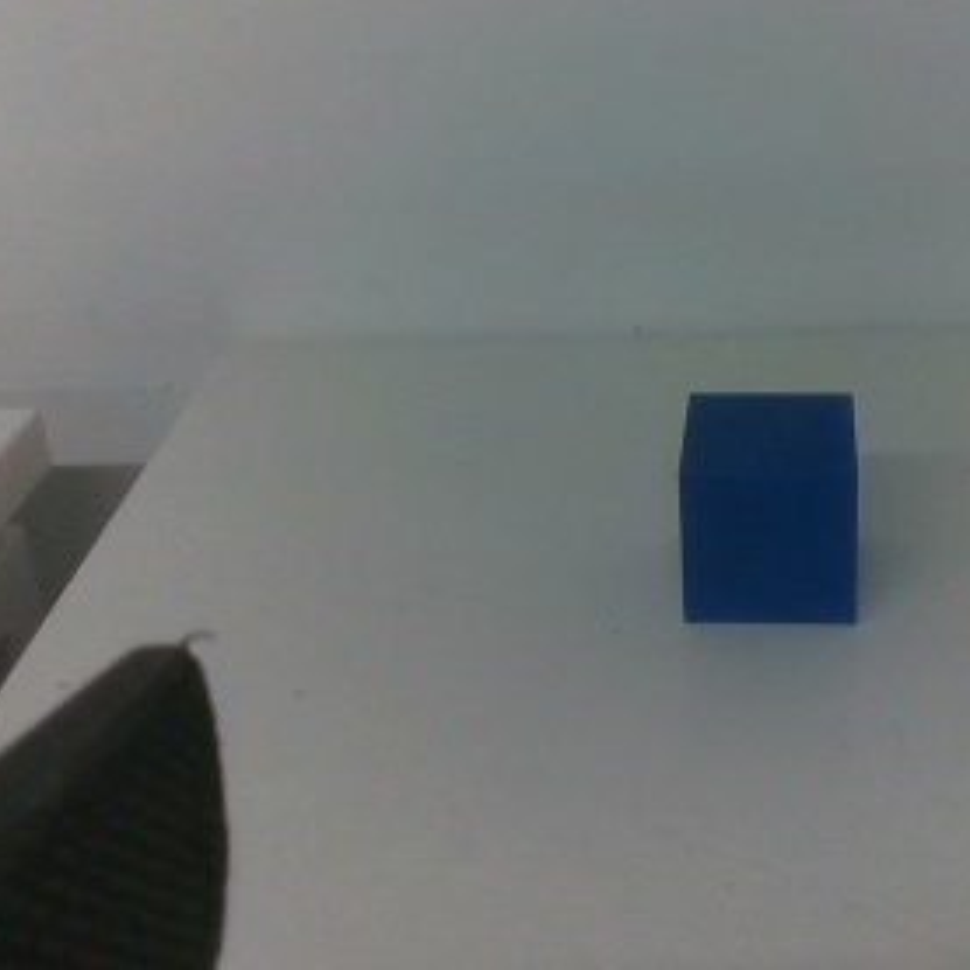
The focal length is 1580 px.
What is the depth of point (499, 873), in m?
0.369
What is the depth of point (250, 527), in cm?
51.6
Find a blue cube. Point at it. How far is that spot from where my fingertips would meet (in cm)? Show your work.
Where the fingertips would meet: pixel (703, 753), depth ~ 11.9 cm
Blue cube: pixel (772, 506), depth ~ 43.6 cm
Forward = object depth - fingertip depth = 43.6 - 11.9 = 31.7 cm
Right of the fingertips ~ 3.0 cm
Down from the fingertips ~ 1.4 cm
Distance = sqrt(forward**2 + right**2 + down**2) = sqrt(31.7**2 + 3.0**2 + 1.4**2) = 31.9 cm
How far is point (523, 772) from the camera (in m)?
0.400
